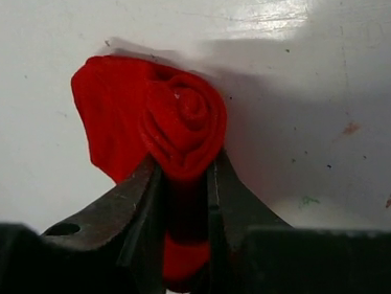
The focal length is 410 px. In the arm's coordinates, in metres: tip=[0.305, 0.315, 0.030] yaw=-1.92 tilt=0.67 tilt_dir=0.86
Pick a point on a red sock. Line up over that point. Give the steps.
Red sock: pixel (180, 117)
Where the gripper would land: (217, 128)
Gap right in the image ≈ 0.000 m
Gap up in the image ≈ 0.019 m
Image right, in the arm's axes = (cos(yaw), sin(yaw)) = (cos(-1.92), sin(-1.92)) = (-0.342, -0.940)
Image up, in the arm's axes = (-sin(yaw), cos(yaw)) = (0.940, -0.342)
Move = gap right · image right + gap up · image up = 0.000 · (-0.342, -0.940) + 0.019 · (0.940, -0.342) = (0.018, -0.006) m
New position = tip + move = (0.305, 0.315) + (0.018, -0.006) = (0.323, 0.309) m
Length of the move = √(0.018² + (-0.006)²) = 0.019 m
Lined up already (within 0.02 m)? 0.019 < 0.02, so yes
